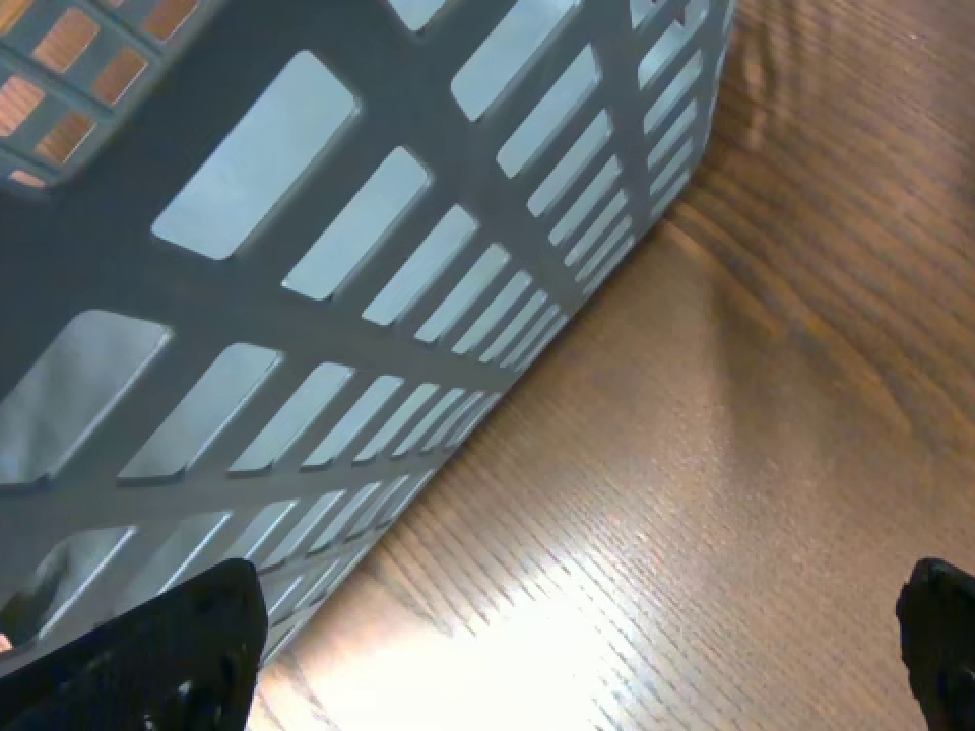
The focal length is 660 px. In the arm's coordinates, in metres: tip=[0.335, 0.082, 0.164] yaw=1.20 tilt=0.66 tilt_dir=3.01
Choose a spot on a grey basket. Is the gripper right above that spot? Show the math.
Grey basket: pixel (330, 216)
Going straight down, the gripper lands at: (649, 530)
Error right in the image ≈ -0.028 m
Error up in the image ≈ 0.050 m
Image right, in the arm's axes = (cos(yaw), sin(yaw)) = (cos(1.20), sin(1.20)) = (0.362, 0.932)
Image up, in the arm's axes = (-sin(yaw), cos(yaw)) = (-0.932, 0.362)
Move = error right × image right + error up × image up = -0.028 × (0.362, 0.932) + 0.050 × (-0.932, 0.362) = (-0.057, -0.008) m
New position = tip + move = (0.335, 0.082) + (-0.057, -0.008) = (0.278, 0.074) m
Length of the move = √((-0.057)² + (-0.008)²) = 0.058 m
Lined up (within 0.02 m)? 0.058 ≥ 0.02, so no
